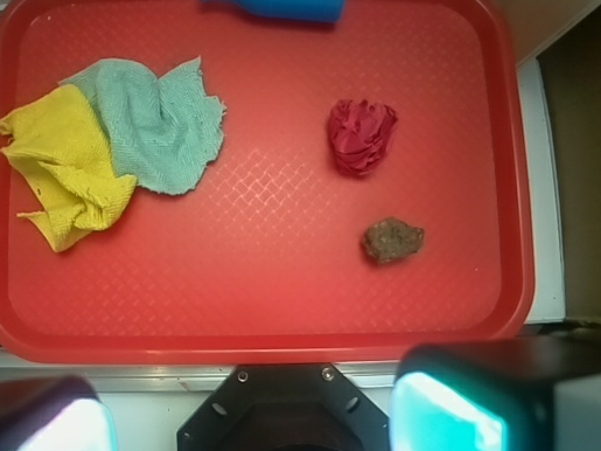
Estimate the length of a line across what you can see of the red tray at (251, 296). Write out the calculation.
True size ~ 26.0 cm
Edge pixels: (254, 20), (254, 361)
Size in the image = 361 - 20 = 341 px
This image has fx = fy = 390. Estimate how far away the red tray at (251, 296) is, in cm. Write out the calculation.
Depth = focal length * true size / size in the image = 390 * 26.0 / 341 = 29.7 cm
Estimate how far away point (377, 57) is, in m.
0.29
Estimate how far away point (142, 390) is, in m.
0.28
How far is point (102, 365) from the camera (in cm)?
28.1
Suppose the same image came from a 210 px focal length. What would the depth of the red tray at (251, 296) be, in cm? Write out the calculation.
Depth = focal length * true size / size in the image = 210 * 26.0 / 341 = 16.0 cm
